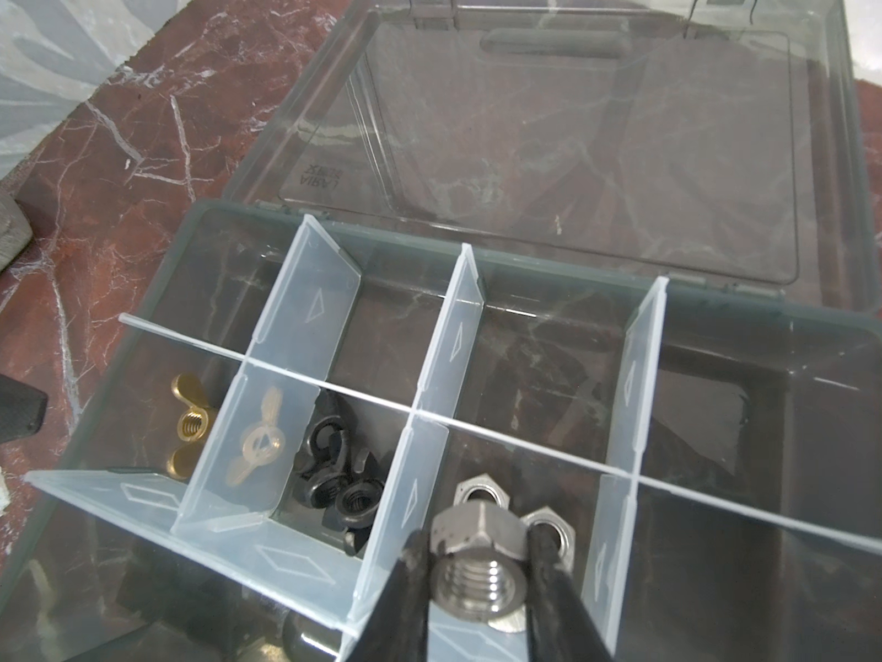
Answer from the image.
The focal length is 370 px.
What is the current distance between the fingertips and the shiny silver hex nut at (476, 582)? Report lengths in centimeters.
about 1.1 cm
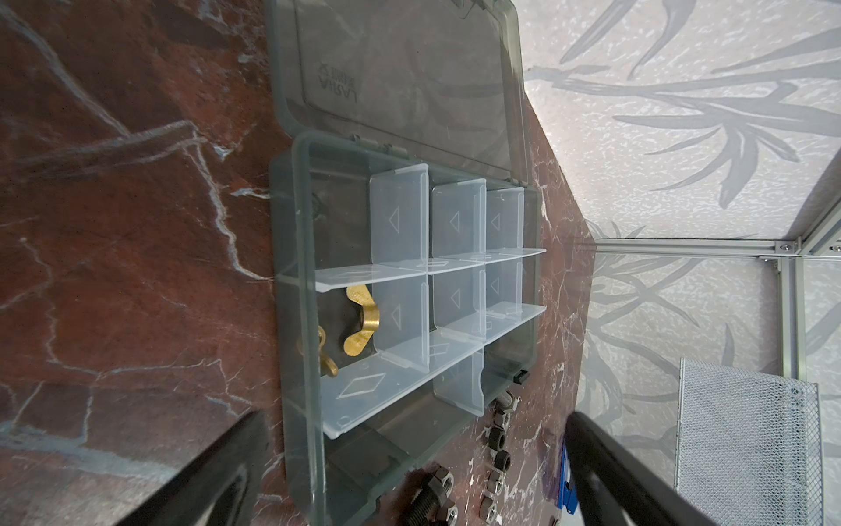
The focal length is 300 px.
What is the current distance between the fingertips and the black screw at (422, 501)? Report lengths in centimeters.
about 23.6 cm
